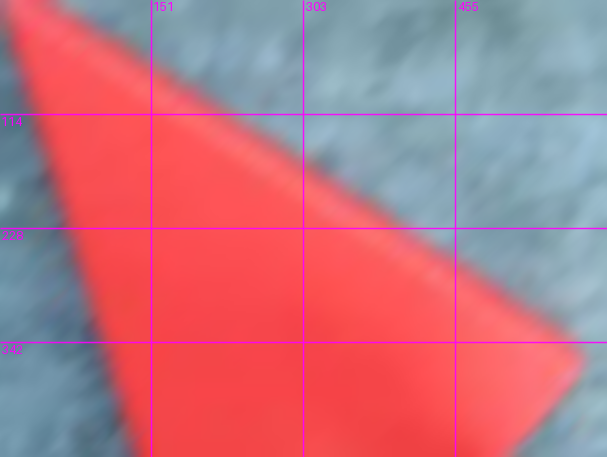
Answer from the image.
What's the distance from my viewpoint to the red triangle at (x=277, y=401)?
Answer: 106 millimetres
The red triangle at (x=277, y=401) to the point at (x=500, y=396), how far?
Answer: 23 millimetres
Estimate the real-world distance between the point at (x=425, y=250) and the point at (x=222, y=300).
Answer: 21 millimetres
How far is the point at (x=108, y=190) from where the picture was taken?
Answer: 98 millimetres
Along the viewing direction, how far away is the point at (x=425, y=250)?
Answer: 104 millimetres
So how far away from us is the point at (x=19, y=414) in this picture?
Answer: 114 millimetres
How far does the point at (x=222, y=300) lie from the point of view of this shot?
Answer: 102 millimetres
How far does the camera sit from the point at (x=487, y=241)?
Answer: 111 millimetres
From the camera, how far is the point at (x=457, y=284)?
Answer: 104 millimetres
